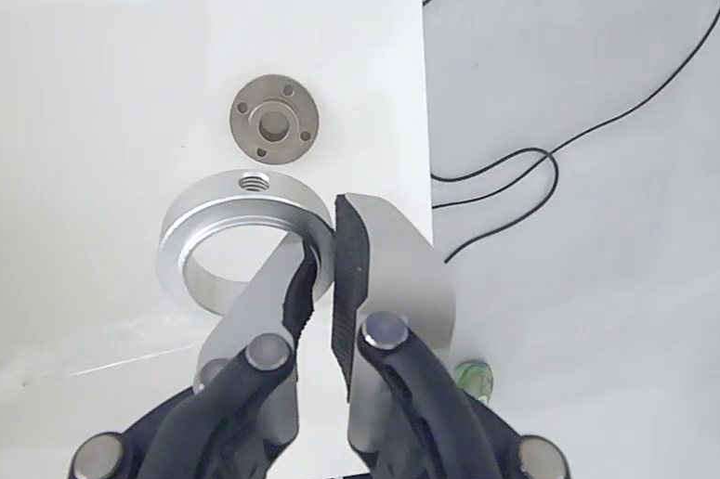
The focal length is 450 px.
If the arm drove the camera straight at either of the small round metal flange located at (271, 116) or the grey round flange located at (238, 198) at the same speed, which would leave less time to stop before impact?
the grey round flange

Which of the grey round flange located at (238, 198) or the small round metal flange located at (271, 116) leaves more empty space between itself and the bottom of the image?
the small round metal flange

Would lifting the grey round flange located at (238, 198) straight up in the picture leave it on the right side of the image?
no

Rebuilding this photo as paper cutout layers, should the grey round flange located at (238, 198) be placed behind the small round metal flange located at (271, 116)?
no

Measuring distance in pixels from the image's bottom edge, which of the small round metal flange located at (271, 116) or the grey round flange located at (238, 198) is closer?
the grey round flange

